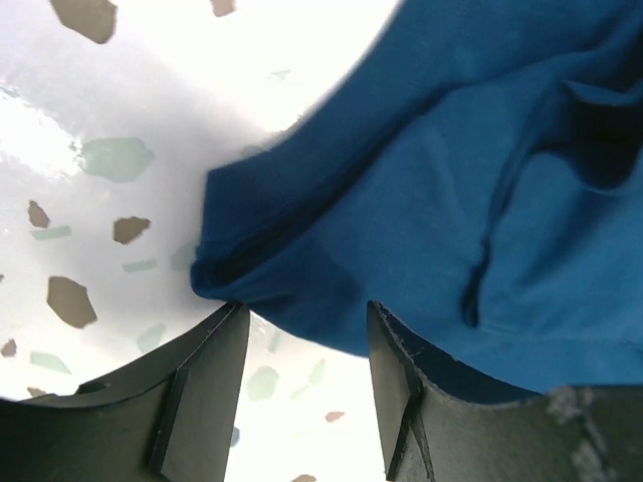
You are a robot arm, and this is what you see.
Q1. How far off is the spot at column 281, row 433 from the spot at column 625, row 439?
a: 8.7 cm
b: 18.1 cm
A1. b: 18.1 cm

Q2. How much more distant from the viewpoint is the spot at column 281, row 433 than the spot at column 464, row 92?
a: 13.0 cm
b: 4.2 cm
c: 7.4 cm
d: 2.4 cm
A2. b: 4.2 cm

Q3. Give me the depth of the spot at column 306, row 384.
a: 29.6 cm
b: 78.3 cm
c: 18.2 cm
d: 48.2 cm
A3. c: 18.2 cm

